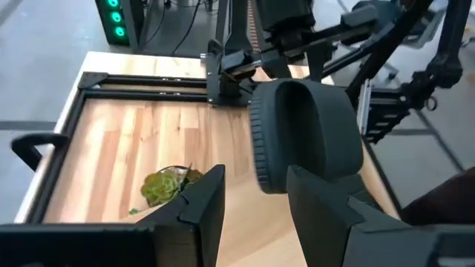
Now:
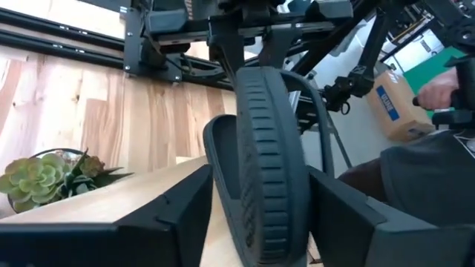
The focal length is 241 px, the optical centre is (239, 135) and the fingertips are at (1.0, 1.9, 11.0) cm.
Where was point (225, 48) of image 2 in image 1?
[274, 69]
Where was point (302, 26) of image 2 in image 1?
[338, 37]
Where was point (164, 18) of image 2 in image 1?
[231, 57]
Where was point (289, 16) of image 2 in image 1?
[322, 32]
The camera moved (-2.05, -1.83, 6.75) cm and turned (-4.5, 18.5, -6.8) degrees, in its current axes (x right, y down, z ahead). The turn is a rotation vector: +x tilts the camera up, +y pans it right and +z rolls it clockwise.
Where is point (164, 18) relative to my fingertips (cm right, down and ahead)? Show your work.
Match in image 1: (231, 57)
Lens distortion: small, but the shift is too small to rely on once the turn is undone
Estimated depth ≈ 22.8 cm
Right of the camera = (x − centre x) × depth ÷ focal length = (164 − 239) × 22.8 ÷ 241 = -7.1 cm
Down from the camera = (y − centre y) × depth ÷ focal length = (18 − 135) × 22.8 ÷ 241 = -11.1 cm
Offset = (right, down, depth) − fingertips = (-7.1, -11.1, 22.8) − (1.0, 1.9, 11.0) = (-8.1, -13.0, 11.8) cm
Between the fingers? no
